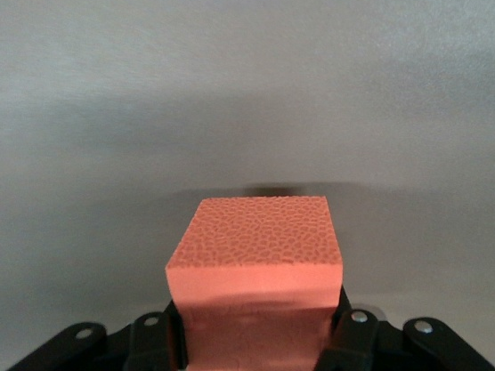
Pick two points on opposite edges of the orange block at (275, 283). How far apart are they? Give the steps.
Actual size ≈ 6.0 cm
Edge pixels: (168, 283), (341, 283)
Apparent size = 341 - 168 = 173 px
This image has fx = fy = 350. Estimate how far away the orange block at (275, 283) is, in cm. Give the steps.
Distance = focal length × actual size / apparent size = 350 × 6.0 / 173 = 12.1 cm
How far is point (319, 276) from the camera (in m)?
0.120
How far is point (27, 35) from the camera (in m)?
0.177
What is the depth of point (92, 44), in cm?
17.6
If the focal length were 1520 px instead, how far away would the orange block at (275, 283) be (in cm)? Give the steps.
Distance = focal length × actual size / apparent size = 1520 × 6.0 / 173 = 52.7 cm
